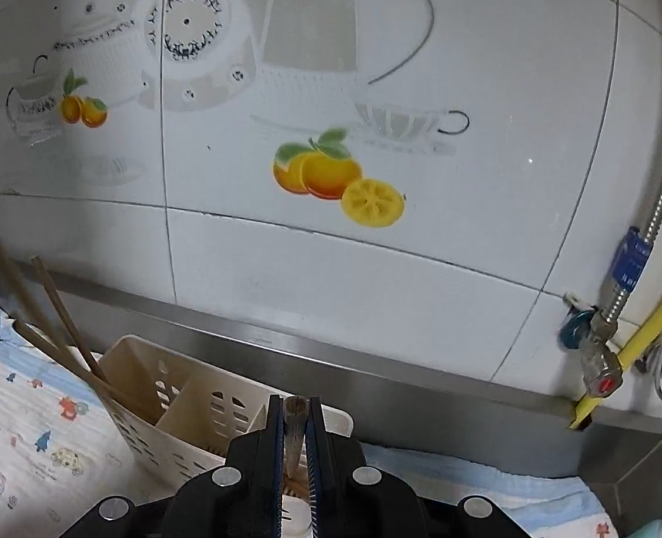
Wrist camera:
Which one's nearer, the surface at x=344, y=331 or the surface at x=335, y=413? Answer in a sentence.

Between the surface at x=344, y=331 and the surface at x=335, y=413, the one more in the foreground is the surface at x=335, y=413.

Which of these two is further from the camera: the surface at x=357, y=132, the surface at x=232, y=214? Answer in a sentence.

As for the surface at x=357, y=132 and the surface at x=232, y=214, the farther away is the surface at x=232, y=214.

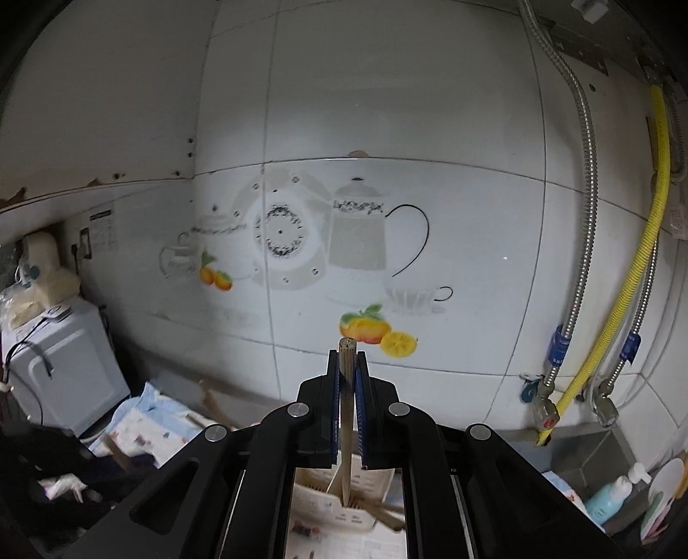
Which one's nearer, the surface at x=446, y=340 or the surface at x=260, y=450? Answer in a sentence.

Between the surface at x=446, y=340 and the surface at x=260, y=450, the one more in the foreground is the surface at x=260, y=450.

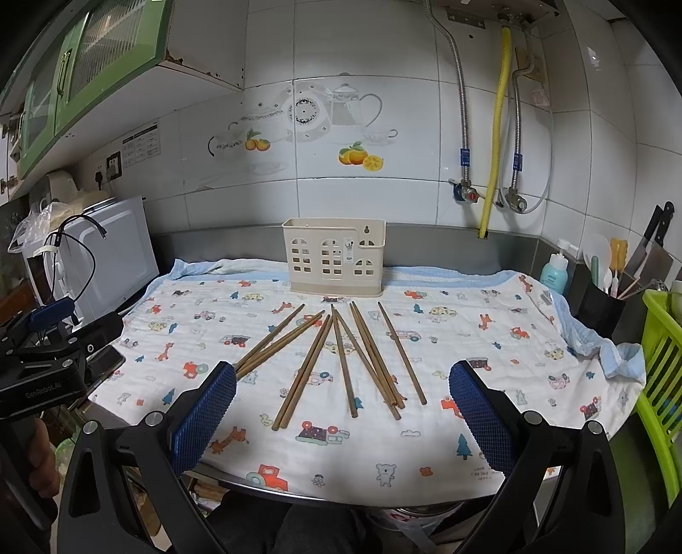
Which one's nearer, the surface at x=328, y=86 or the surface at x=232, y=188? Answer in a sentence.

Between the surface at x=328, y=86 and the surface at x=232, y=188, the one more in the foreground is the surface at x=328, y=86.

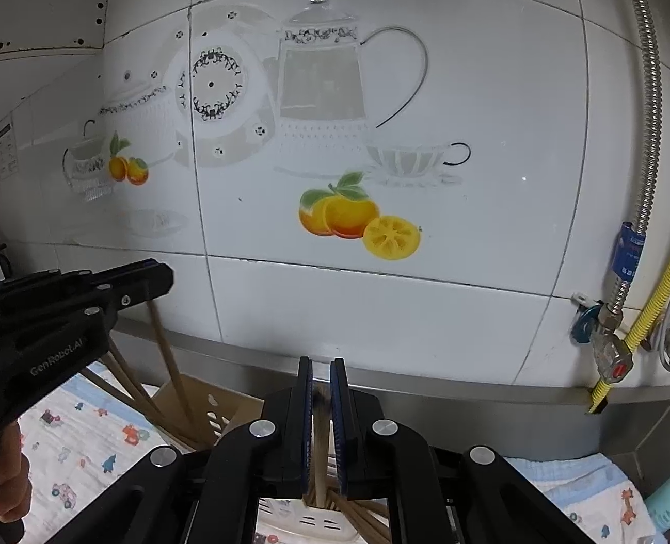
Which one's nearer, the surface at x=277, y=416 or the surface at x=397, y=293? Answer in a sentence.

Between the surface at x=277, y=416 and the surface at x=397, y=293, the one more in the foreground is the surface at x=277, y=416.

